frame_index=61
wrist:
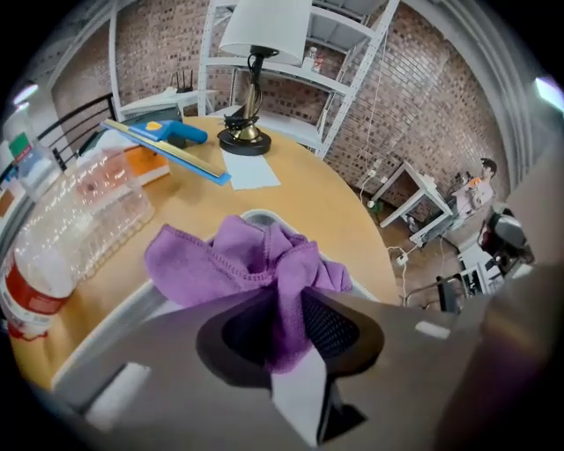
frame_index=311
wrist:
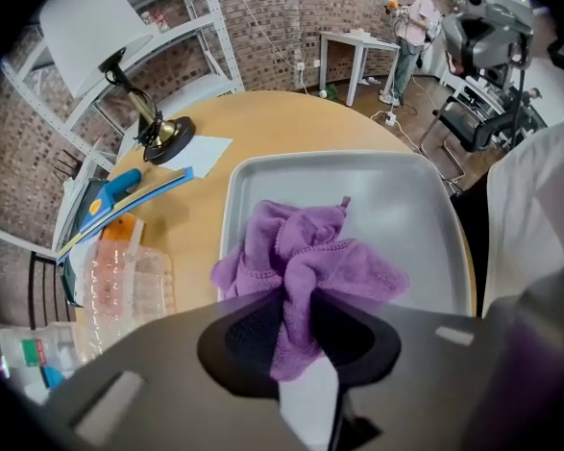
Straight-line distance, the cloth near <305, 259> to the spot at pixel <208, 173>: 19.8 cm.
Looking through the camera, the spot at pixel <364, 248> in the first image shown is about 21.3 cm away.
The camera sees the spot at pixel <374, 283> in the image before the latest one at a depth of 17.6 cm.
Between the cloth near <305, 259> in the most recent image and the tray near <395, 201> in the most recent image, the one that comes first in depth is the cloth.
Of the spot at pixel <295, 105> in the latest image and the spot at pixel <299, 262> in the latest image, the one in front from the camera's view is the spot at pixel <299, 262> in the latest image.
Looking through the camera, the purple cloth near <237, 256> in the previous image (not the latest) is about 10.8 cm away.
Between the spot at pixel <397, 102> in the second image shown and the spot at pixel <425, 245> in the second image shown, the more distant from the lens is the spot at pixel <397, 102> in the second image shown.
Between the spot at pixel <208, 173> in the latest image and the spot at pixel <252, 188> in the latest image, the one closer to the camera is the spot at pixel <252, 188> in the latest image.
